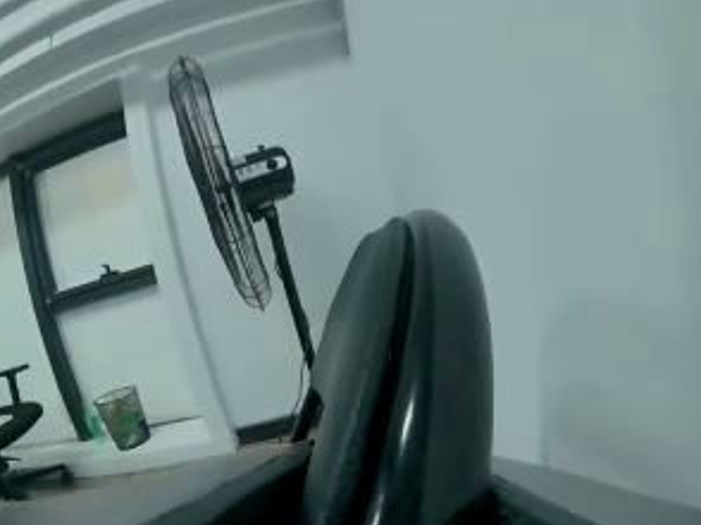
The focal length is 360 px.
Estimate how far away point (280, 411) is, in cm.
152.3
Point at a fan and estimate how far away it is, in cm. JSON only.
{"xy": [239, 192], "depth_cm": 99.6}
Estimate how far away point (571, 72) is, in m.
0.295
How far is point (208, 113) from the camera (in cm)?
96.1
